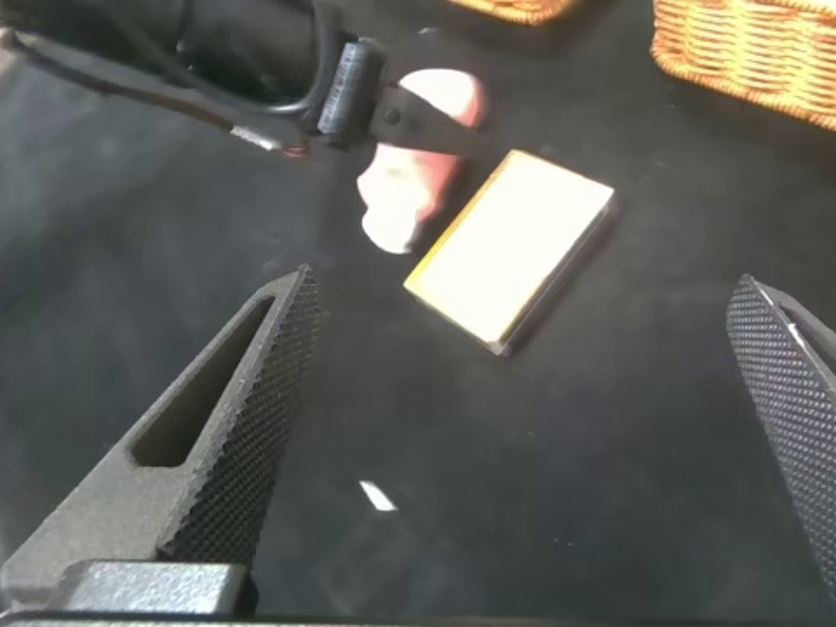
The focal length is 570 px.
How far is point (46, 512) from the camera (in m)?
0.340
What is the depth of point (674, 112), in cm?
30.0
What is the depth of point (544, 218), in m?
0.282
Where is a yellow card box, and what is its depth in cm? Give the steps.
Position in the image: (481, 277)
Edges: (453, 320), (562, 167)
Size in pixels = √((562 − 453)² + (320 − 167)²) = 188 px
Actual size ≈ 9.7 cm
Depth = focal length × actual size / size in pixels = 570 × 9.7 / 188 = 29.4 cm
